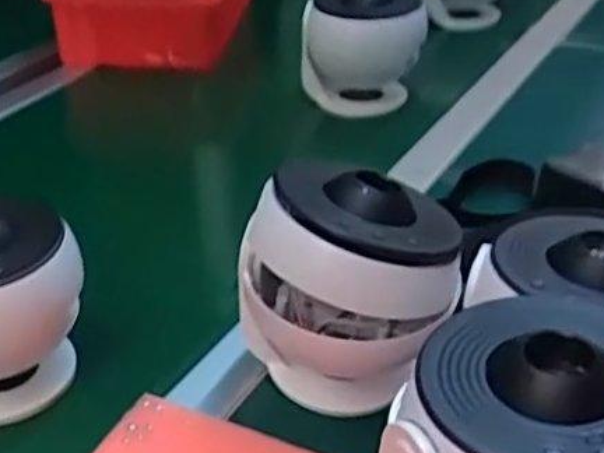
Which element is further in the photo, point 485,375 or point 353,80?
point 353,80

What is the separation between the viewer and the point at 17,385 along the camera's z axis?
1.598 feet

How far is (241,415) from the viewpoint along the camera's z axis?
54.2cm

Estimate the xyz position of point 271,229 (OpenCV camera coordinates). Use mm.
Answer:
(-16, 2, 423)

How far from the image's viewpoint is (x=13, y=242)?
46.2 cm

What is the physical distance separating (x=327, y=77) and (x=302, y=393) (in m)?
0.488

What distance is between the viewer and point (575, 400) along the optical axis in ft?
1.053

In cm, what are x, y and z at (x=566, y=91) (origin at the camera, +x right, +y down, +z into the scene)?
(26.5, -13.5, 89.0)

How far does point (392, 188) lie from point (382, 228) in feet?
0.108

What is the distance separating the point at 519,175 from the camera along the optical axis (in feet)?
2.405

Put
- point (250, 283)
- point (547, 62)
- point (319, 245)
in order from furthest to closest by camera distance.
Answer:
point (547, 62), point (250, 283), point (319, 245)

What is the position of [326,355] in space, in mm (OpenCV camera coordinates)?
(13, 69, 444)

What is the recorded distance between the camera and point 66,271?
48.7 cm

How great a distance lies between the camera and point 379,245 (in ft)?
1.328

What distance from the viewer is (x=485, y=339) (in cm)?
35.2

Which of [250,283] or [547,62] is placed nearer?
[250,283]

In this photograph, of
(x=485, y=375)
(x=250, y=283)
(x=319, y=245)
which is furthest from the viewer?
(x=250, y=283)

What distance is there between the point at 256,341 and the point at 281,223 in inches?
4.42

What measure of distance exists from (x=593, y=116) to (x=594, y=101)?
0.017 meters

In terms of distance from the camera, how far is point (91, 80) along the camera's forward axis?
1056 millimetres

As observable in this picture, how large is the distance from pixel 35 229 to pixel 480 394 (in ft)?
0.913

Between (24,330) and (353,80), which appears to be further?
(353,80)

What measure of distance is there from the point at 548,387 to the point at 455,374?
0.116 feet
